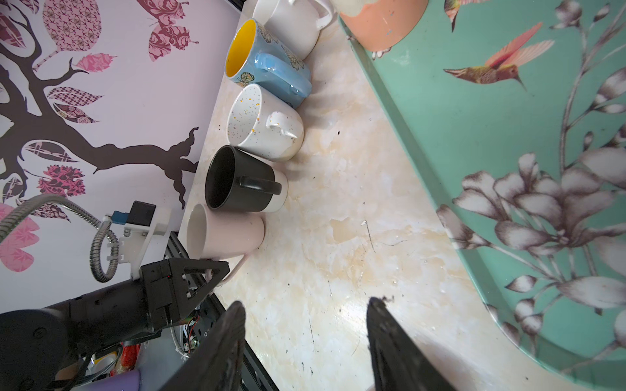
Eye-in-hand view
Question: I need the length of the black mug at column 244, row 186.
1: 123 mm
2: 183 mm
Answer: 1

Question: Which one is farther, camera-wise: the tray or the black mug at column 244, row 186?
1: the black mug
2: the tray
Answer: 1

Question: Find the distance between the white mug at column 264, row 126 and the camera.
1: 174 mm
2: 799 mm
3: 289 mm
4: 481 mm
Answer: 3

